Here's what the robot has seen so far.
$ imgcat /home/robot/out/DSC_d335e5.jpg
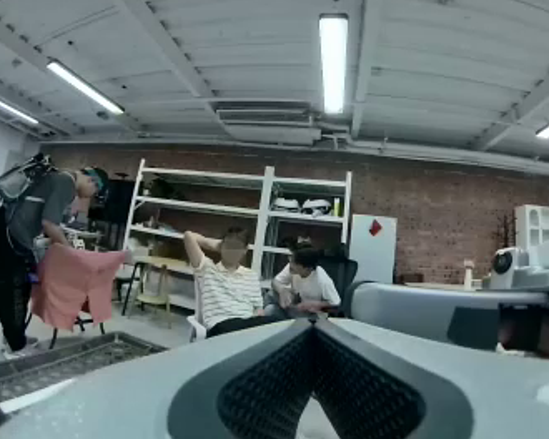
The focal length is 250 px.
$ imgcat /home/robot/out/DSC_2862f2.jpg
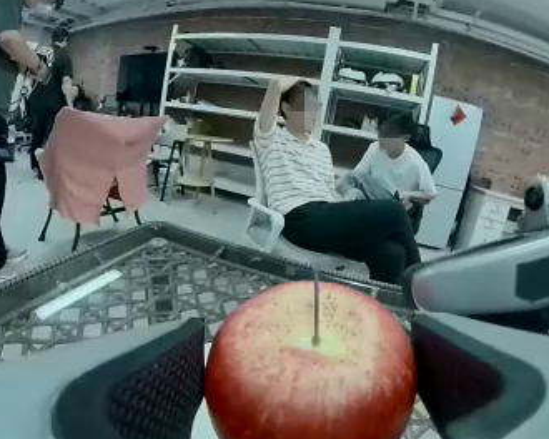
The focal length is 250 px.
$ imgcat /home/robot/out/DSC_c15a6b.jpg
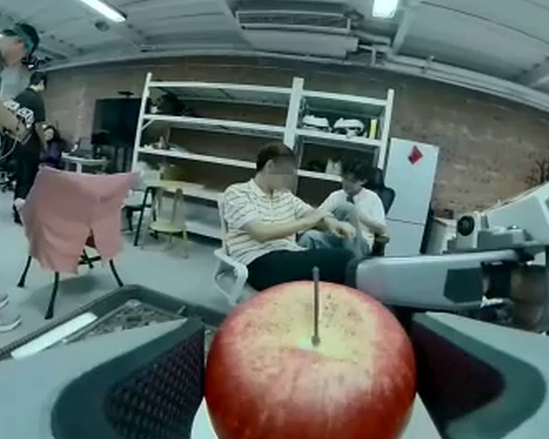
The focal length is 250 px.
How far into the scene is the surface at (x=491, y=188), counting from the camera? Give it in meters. Approximately 2.70m.
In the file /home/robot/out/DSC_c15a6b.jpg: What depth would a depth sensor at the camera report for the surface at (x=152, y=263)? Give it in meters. Its depth is about 2.34m.
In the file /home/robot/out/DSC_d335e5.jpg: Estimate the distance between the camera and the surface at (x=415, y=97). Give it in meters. About 2.53m.
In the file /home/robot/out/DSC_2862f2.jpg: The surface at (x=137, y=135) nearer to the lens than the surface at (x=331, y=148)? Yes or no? yes
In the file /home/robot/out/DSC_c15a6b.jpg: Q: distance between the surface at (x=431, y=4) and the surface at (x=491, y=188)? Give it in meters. Close to 2.53m.
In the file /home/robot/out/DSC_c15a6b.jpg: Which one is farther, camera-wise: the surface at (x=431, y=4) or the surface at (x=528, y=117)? The surface at (x=528, y=117) is further.
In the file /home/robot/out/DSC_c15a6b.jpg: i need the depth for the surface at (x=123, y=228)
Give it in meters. Roughly 3.10m from the viewpoint.
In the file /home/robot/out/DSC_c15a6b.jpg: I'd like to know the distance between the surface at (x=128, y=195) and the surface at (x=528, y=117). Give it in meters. Roughly 5.70m in a straight line.
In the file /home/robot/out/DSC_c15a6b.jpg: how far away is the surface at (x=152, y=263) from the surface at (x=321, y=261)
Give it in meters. It's about 1.88m.
